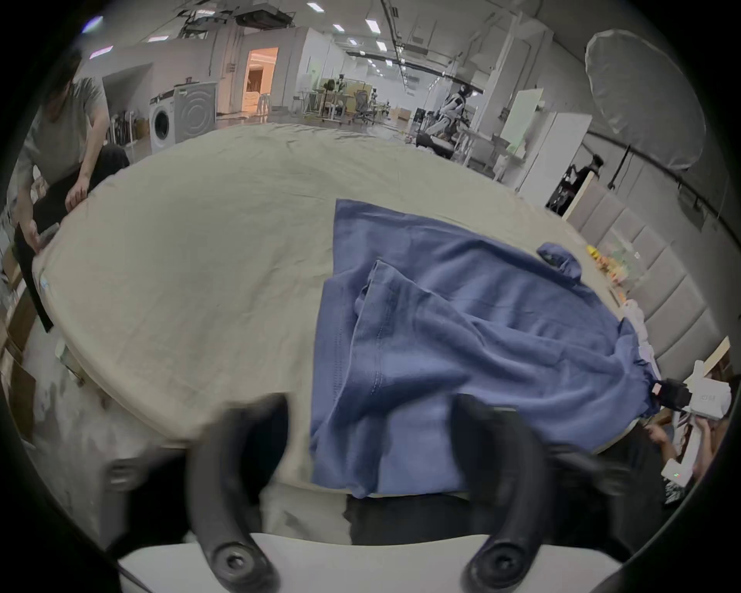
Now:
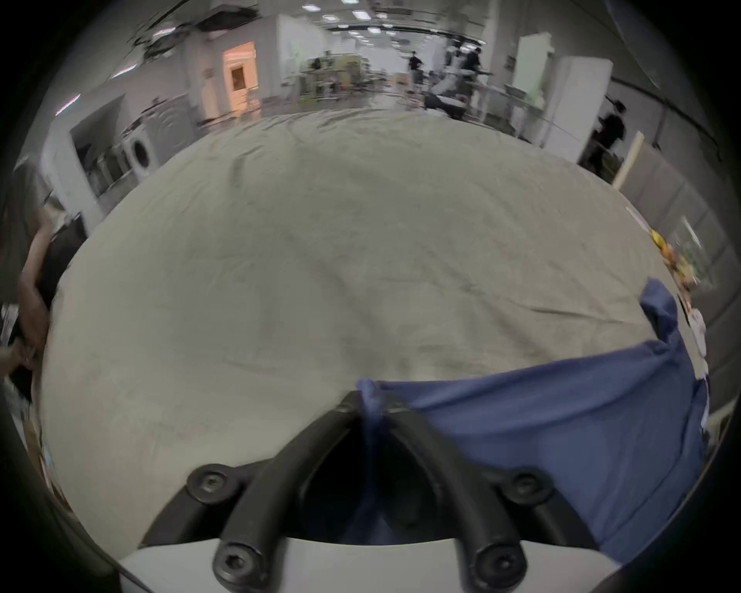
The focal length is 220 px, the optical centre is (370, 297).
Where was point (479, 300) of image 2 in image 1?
[409, 204]
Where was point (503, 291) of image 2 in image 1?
[421, 206]
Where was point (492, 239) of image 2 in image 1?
[422, 195]
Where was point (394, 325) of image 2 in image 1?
[373, 200]
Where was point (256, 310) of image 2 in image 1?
[317, 188]
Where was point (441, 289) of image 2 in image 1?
[393, 198]
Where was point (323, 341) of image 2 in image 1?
[346, 198]
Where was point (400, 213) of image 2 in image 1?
[380, 179]
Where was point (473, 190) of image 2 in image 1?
[421, 181]
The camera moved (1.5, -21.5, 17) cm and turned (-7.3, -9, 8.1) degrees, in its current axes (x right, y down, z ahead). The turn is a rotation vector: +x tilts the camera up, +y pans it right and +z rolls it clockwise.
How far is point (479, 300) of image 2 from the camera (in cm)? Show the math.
Same point in image 1: (409, 204)
Lens distortion: too large to triangulate
Depth by eye ~ 14.3 cm
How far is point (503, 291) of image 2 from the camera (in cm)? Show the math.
Same point in image 1: (421, 206)
Lens distortion: too large to triangulate
Depth by eye ~ 14.8 cm
